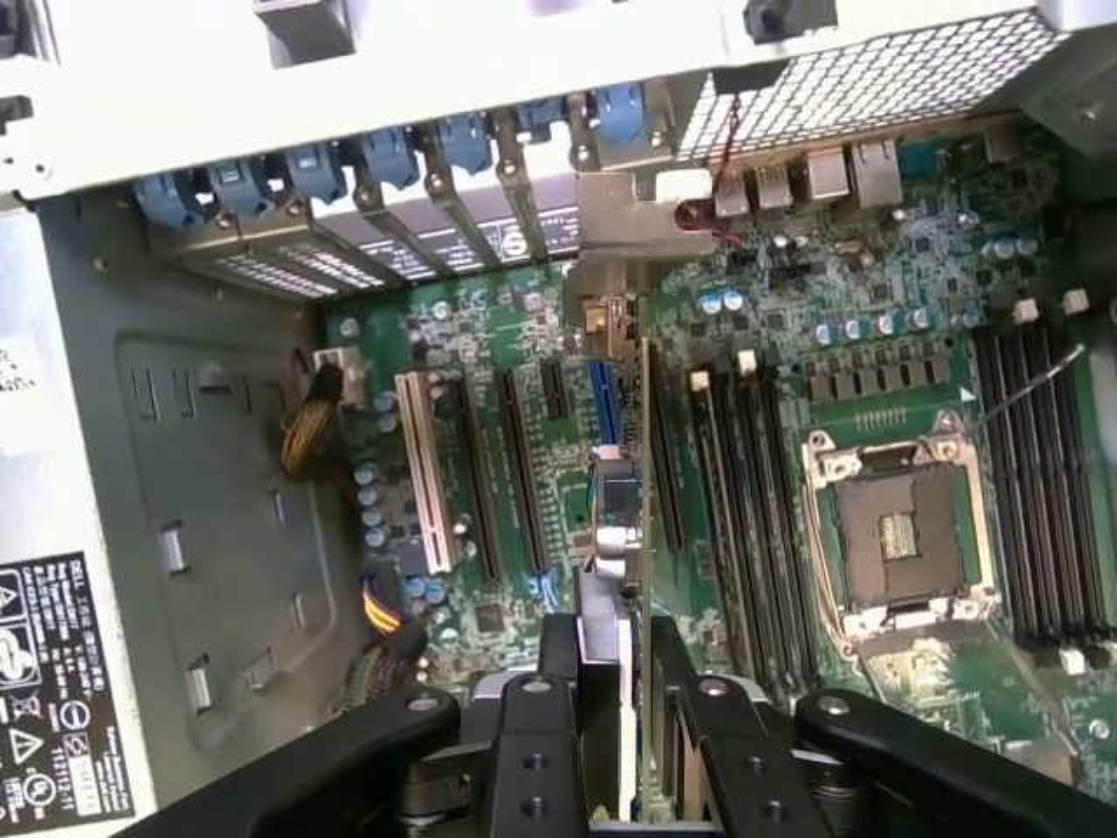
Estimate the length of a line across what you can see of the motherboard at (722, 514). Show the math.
Real span ≈ 32.1 cm
Edge pixels: (368, 566), (1103, 459)
Apparent span = √((1103 - 368)² + (566 - 459)²) = 743 px
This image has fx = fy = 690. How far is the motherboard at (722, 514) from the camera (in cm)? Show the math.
Distance from the camera = focal length × real span / apparent span = 690 × 32.1 / 743 = 29.8 cm
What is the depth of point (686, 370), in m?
0.30
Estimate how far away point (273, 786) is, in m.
0.08
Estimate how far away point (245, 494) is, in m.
0.23
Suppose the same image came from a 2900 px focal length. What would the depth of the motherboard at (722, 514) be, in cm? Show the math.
Distance from the camera = focal length × real span / apparent span = 2900 × 32.1 / 743 = 125.3 cm
